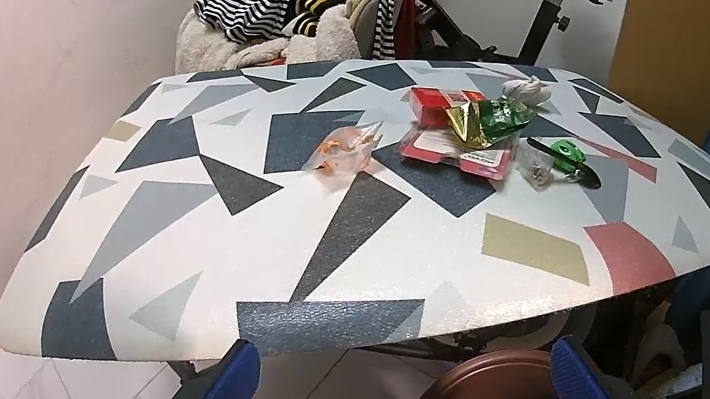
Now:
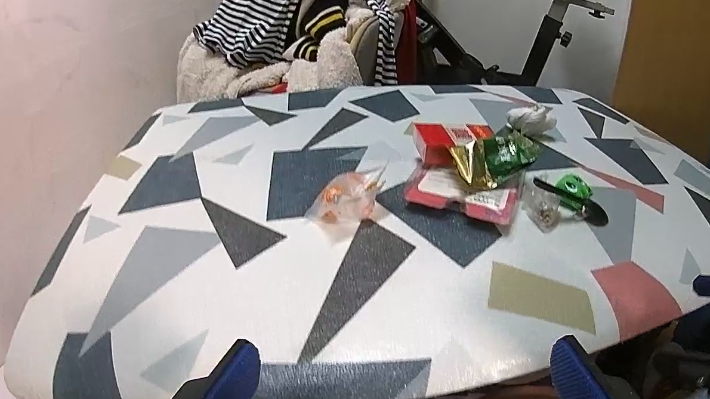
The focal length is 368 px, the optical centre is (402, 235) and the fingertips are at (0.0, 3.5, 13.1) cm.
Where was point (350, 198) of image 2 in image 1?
[347, 152]
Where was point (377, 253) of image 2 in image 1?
[372, 202]
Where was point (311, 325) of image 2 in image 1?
[305, 267]
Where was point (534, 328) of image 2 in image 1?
[528, 275]
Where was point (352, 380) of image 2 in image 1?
[344, 318]
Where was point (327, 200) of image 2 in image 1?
[324, 151]
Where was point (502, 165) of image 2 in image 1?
[497, 126]
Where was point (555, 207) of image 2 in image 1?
[549, 168]
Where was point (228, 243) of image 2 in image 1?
[224, 193]
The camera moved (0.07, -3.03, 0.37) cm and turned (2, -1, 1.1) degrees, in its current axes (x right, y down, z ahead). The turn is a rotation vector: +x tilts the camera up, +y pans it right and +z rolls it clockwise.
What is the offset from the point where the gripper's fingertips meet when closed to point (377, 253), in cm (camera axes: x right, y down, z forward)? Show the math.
In image 1: (372, 202)
Lens distortion: small
Corrected for the turn = (372, 202) rotated by (-2, 1, -1.1) degrees = (378, 215)
Shift in y = 215 - 253 = -38 px
Pixels from centre = 215 - 235 = -20 px
Depth = (focal length · move down - pixels from centre · move ahead) / shift = (368 · (-3.03) - (-20) · 0.37) / (-38) = (-1115.04 - (-7.4)) / (-38) = -1107.64 / (-38) = 29.1 cm
Right of the camera = (x - centre x) · depth / focal length = (377 - 402) · 29.1 / 368 = -2.0 cm
Down from the camera = (y - centre y) · depth / focal length = (253 - 235) · 29.1 / 368 = 1.4 cm
From the fingertips = (right, down, depth) - fingertips = (-2.0, 1.4, 29.1) - (0.0, 3.5, 13.1) = (-2.0, -2.1, 16.0) cm
Between the fingers? no
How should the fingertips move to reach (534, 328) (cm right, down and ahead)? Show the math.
In image 1: (528, 275)
Lens distortion: too large to triangulate
Depth ≈ 24.4 cm
Right of the camera ≈ 9.4 cm
Down from the camera ≈ 6.6 cm
From the fingertips = (right, down, depth) - fingertips = (9.4, 6.6, 24.4) - (0.0, 3.5, 13.1) = (9.4, 3.1, 11.3) cm
Between the fingers? no
